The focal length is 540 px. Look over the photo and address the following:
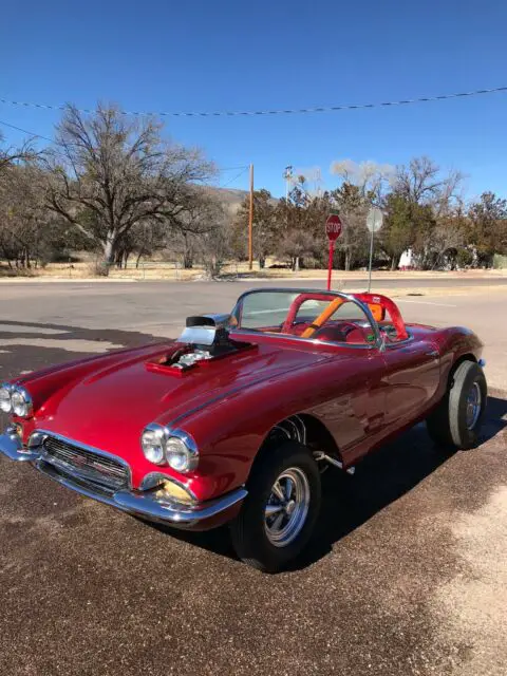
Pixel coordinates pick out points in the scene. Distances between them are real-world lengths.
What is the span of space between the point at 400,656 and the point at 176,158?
3531cm

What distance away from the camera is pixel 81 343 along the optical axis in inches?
356

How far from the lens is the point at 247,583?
2609mm

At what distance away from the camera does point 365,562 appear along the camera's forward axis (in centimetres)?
278

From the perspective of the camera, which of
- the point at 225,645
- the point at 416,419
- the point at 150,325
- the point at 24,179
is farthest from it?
the point at 24,179

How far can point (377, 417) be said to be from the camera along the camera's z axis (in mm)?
3305

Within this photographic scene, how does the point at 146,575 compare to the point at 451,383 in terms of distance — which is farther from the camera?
the point at 451,383

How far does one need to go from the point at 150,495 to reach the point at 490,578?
1735 mm

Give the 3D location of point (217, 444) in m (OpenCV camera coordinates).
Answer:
(-0.16, 0.45, 2.29)

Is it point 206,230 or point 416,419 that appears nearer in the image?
point 416,419

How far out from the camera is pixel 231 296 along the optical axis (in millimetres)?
19922

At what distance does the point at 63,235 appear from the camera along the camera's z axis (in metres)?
48.2

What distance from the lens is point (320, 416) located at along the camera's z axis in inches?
111

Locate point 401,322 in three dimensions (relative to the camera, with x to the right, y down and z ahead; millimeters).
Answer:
(1103, -114, 4000)

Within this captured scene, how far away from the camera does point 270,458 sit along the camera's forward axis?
8.30 feet

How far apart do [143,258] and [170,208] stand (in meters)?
28.7

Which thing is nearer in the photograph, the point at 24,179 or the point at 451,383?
the point at 451,383

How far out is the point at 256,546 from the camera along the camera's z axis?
253 centimetres

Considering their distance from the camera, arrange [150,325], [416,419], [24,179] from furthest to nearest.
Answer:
[24,179], [150,325], [416,419]

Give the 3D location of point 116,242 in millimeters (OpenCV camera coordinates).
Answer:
(-9416, -6580, 37031)

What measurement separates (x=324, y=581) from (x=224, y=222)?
41.2m

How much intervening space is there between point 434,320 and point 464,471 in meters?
9.46

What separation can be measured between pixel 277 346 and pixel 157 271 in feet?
118
